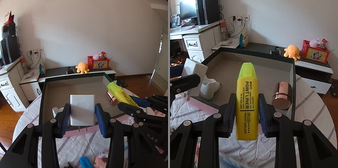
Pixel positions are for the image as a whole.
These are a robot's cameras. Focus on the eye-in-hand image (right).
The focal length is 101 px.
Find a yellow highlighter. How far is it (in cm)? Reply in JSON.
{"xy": [247, 103], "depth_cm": 10.3}
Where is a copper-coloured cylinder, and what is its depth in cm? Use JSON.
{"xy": [281, 95], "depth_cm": 20.8}
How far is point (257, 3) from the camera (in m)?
1.05
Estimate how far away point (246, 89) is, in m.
0.12
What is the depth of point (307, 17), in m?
0.93
